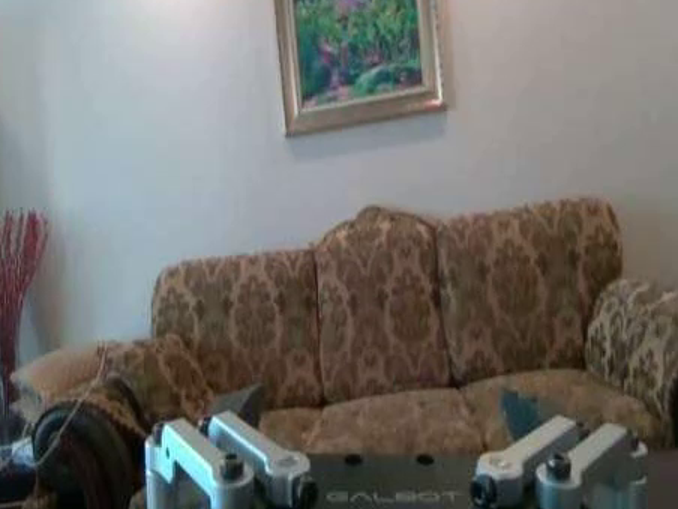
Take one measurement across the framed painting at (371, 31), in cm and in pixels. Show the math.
Actual span ≈ 77.5 cm
Edges: (279, 40), (436, 26)
Span in pixels = √((436 − 279)² + (40 − 26)²) = 158 px
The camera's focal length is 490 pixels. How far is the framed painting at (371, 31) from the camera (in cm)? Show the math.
Distance from the camera = focal length × actual span / span in pixels = 490 × 77.5 / 158 = 240.3 cm
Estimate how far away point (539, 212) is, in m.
2.07
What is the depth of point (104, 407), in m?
1.57
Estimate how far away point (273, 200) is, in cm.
243.5
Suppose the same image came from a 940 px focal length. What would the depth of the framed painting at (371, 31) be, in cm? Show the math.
Distance from the camera = focal length × actual span / span in pixels = 940 × 77.5 / 158 = 461.1 cm
